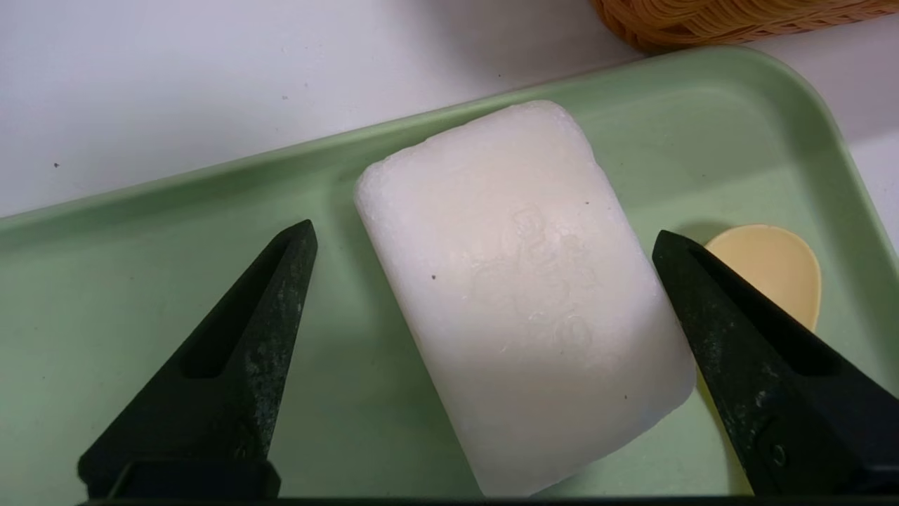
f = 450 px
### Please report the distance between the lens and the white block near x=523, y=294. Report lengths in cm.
10.1 centimeters

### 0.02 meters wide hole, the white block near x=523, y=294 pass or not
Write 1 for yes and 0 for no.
0

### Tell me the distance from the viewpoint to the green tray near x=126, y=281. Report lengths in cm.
12.2 centimeters

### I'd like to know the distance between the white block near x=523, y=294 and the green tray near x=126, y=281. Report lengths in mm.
106 millimeters

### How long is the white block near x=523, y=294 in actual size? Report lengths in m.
0.082 meters

